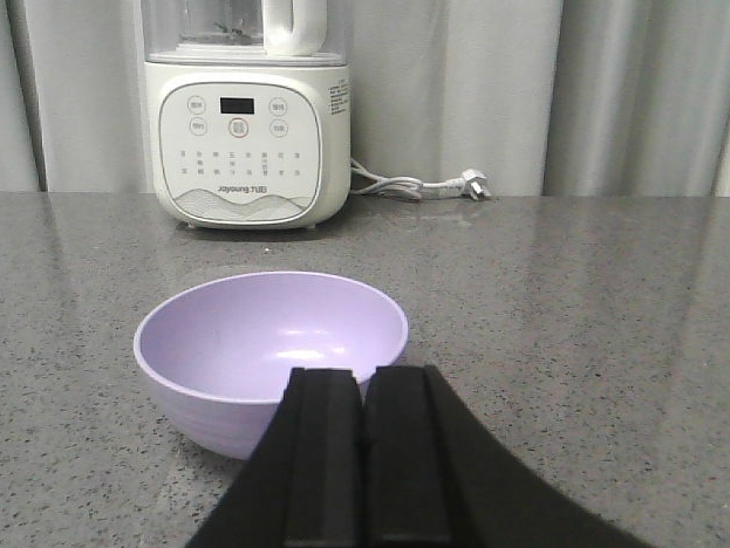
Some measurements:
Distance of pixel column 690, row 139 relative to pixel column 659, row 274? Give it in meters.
Roughly 0.34 meters.
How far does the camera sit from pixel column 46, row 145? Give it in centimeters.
71 centimeters, roughly.
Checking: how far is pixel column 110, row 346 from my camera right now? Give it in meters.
Somewhere near 0.38 meters.
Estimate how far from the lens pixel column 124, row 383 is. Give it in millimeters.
Estimated at 344 millimeters.
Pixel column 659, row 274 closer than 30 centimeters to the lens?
no
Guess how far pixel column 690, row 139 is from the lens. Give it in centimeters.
Looks like 75 centimeters.
